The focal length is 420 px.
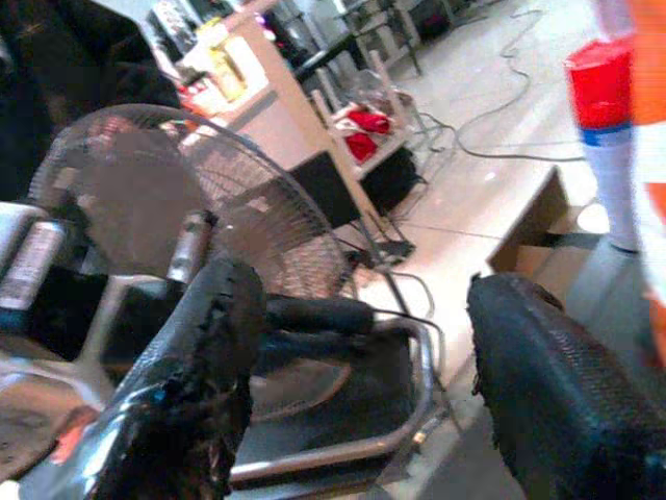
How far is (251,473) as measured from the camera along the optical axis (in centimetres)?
68.8

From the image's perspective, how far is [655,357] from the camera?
1.074 ft

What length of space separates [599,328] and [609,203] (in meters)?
0.119

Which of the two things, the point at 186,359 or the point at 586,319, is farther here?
the point at 586,319

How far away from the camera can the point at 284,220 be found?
16.77 inches

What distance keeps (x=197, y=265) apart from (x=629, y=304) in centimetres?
37.5

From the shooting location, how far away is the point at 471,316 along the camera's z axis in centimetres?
9.4

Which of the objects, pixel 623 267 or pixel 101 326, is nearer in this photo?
pixel 101 326

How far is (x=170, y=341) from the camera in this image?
6.6 cm

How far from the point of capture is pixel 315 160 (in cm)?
67.7

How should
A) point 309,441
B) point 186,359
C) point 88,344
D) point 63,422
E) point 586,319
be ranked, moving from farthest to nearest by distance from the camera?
point 309,441
point 586,319
point 63,422
point 88,344
point 186,359

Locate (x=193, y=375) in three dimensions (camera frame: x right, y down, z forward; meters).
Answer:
(-0.020, 0.019, 0.062)

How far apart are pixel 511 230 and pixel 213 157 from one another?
2.176 ft

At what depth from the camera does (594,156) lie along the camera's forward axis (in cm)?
37.4

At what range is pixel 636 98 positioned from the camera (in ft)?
0.730

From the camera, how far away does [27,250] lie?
0.137 m

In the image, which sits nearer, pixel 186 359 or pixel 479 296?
pixel 186 359

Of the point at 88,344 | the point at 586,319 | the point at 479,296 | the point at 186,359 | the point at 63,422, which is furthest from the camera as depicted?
the point at 586,319

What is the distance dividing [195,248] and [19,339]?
8.7 cm

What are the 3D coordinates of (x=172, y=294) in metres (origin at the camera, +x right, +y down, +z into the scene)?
(-0.067, 0.021, 0.180)

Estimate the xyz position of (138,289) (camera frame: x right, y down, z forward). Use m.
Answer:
(-0.081, 0.018, 0.179)
